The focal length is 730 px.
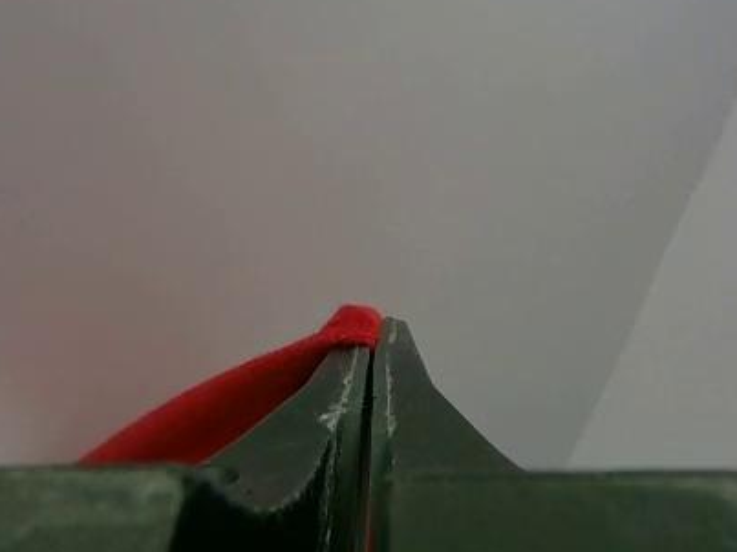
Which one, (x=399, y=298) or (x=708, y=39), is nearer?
(x=708, y=39)

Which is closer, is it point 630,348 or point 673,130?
point 673,130

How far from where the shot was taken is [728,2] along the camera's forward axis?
0.53 m

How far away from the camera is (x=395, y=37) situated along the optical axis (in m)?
0.52

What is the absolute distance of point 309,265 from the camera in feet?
2.05

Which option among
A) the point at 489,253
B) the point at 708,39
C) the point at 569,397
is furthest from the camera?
the point at 569,397

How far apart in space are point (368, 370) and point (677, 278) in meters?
0.58

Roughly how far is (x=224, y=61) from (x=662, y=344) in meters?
0.45

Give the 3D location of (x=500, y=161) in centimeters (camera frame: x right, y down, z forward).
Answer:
(10.8, -9.4, 58.4)

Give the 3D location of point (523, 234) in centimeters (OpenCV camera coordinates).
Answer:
(13.6, -3.6, 62.6)

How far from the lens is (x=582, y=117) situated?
0.57m

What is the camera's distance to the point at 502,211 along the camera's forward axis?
2.004 feet

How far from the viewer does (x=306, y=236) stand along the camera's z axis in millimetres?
610

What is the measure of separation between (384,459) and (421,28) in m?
0.48

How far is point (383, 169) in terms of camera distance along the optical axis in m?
0.58

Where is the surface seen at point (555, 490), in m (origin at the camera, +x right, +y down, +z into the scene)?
(0.009, 0.010, 0.033)

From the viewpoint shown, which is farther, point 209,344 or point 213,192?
point 209,344

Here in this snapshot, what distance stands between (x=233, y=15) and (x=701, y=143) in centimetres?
39.1

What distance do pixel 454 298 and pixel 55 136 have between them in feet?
1.16

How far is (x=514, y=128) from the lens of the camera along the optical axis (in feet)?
1.87

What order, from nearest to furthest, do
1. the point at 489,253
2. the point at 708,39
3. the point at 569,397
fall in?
the point at 708,39, the point at 489,253, the point at 569,397

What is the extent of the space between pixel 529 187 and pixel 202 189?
26.7 centimetres

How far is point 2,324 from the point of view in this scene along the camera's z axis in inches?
24.84
